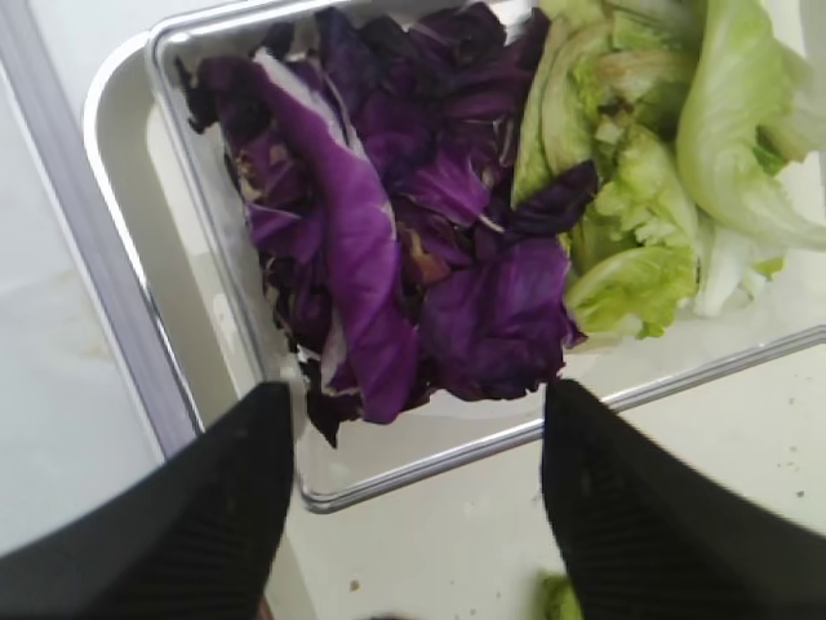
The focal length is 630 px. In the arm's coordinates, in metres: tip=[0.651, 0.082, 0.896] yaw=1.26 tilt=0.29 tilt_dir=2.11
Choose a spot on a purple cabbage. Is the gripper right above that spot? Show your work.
Purple cabbage: pixel (387, 260)
Spot straight below the gripper: (373, 344)
Error right in the image ~ 0.005 m
Error up in the image ~ 0.025 m
Image right, in the arm's axes = (cos(yaw), sin(yaw)) = (cos(1.26), sin(1.26)) = (0.306, 0.952)
Image up, in the arm's axes = (-sin(yaw), cos(yaw)) = (-0.952, 0.306)
Move = error right * image right + error up * image up = 0.005 * (0.306, 0.952) + 0.025 * (-0.952, 0.306) = (-0.022, 0.012) m
Goal = tip + move = (0.651, 0.082) + (-0.022, 0.012) = (0.629, 0.094) m
Length of the move = sqrt((-0.022)**2 + 0.012**2) = 0.025 m
Lined up (within 0.02 m)? 0.025 >= 0.02, so no
